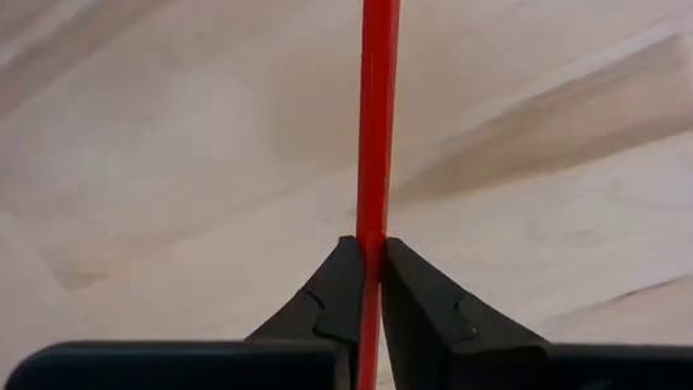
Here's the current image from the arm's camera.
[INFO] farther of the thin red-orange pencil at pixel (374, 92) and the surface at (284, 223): the surface at (284, 223)
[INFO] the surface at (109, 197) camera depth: 16cm
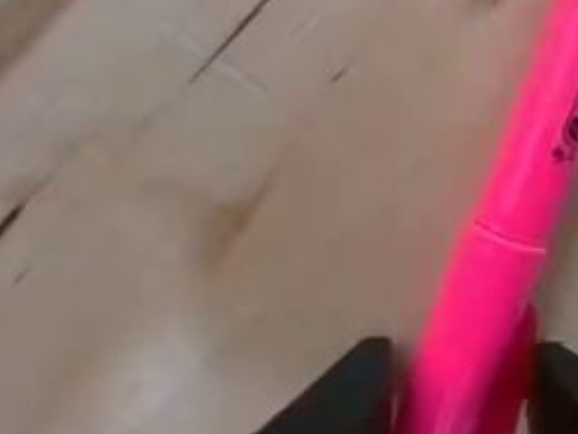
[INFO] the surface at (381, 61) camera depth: 9cm
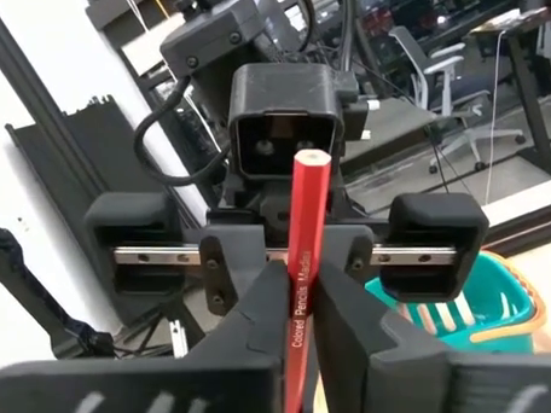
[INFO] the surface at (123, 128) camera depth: 341cm
